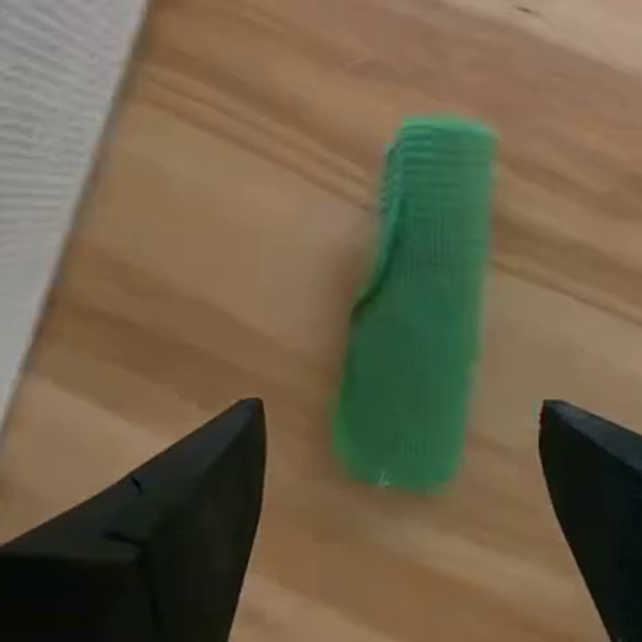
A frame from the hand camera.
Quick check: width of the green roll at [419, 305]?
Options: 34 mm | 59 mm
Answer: 34 mm
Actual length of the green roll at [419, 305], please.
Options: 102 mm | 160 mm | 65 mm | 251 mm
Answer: 102 mm
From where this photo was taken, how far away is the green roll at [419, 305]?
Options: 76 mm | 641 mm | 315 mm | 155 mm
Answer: 155 mm
